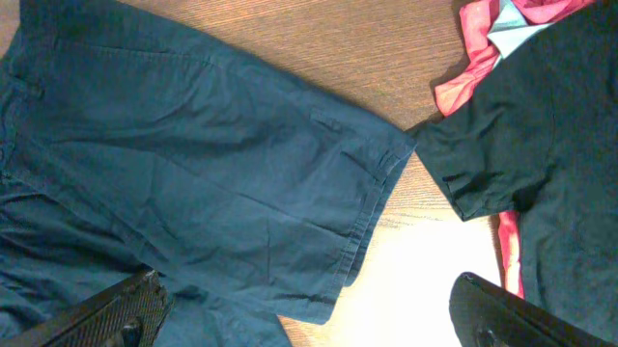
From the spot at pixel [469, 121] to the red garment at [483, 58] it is 7.0 cm.
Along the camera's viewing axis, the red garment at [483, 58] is 34.1 cm out.
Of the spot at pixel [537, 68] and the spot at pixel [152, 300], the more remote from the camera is the spot at pixel [537, 68].
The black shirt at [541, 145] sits 34.1 cm from the camera.
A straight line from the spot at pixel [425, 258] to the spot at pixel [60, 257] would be 43.7 cm long.
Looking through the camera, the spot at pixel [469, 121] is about 35.0 cm away.
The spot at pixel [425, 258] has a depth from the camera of 36.9 cm.
